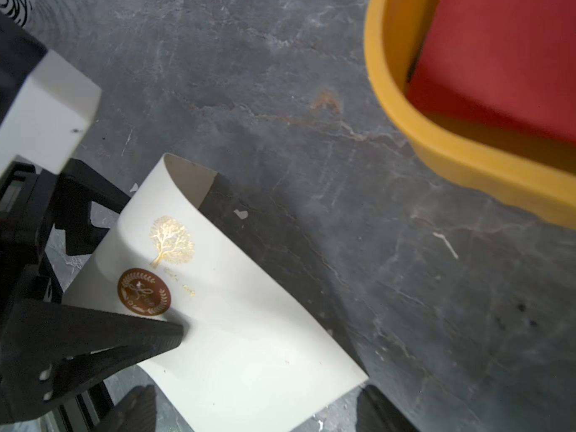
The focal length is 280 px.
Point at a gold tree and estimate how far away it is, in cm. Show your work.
Pixel: (172, 239)
Opposite edges: (152, 242), (191, 240)
Size in pixels = sqrt((191 - 152)^2 + (242 - 240)^2) = 39 px
Real size ≈ 2.1 cm
Distance = focal length * real size / size in pixels = 280 * 2.1 / 39 = 15.1 cm
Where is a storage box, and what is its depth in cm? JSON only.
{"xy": [490, 172], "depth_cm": 7.6}
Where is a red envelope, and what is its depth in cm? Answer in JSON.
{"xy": [556, 67], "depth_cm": 9.7}
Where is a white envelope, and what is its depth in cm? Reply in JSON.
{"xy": [252, 358], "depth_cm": 15.5}
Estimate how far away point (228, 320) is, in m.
0.15
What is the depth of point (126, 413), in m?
0.08
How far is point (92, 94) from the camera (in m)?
0.10
